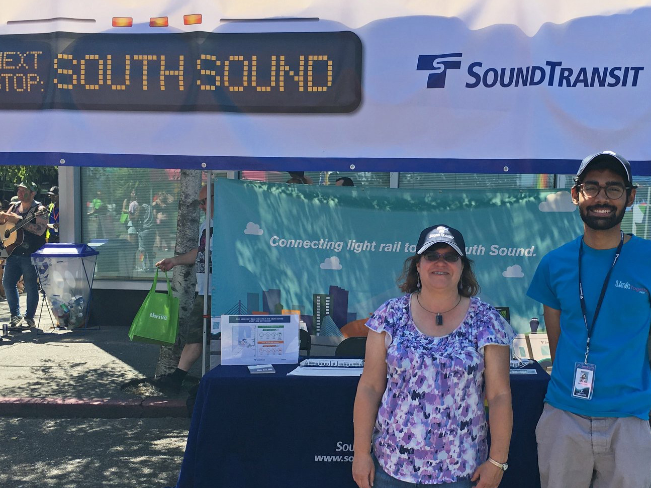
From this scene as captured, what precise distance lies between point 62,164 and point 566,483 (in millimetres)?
3143

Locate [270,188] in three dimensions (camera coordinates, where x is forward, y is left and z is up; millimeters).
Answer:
(5411, 417, 421)

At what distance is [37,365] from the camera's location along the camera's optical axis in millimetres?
7872

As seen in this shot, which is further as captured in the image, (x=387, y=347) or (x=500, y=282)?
(x=500, y=282)

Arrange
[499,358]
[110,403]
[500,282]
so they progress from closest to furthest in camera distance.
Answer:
1. [499,358]
2. [500,282]
3. [110,403]

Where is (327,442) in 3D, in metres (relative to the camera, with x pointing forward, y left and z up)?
(3.96, -0.01, -1.10)

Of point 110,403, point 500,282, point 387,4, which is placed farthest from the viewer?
point 110,403

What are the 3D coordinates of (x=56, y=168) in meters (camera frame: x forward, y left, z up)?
(15.20, 5.69, 1.60)

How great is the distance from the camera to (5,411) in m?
6.48

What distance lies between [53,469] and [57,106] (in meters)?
2.67

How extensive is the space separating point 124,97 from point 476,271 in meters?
2.73

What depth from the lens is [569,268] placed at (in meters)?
3.00

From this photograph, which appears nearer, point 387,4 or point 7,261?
point 387,4

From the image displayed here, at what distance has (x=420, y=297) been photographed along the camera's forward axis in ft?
9.51

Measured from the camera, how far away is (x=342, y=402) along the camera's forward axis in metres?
3.93

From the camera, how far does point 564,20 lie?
3.78m

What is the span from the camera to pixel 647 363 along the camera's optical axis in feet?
9.70

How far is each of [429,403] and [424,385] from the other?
0.07 meters

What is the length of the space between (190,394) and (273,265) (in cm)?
164

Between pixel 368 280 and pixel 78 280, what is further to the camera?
pixel 78 280

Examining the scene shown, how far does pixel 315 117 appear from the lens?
395cm

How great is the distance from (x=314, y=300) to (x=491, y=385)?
276cm

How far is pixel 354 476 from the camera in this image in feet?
9.49
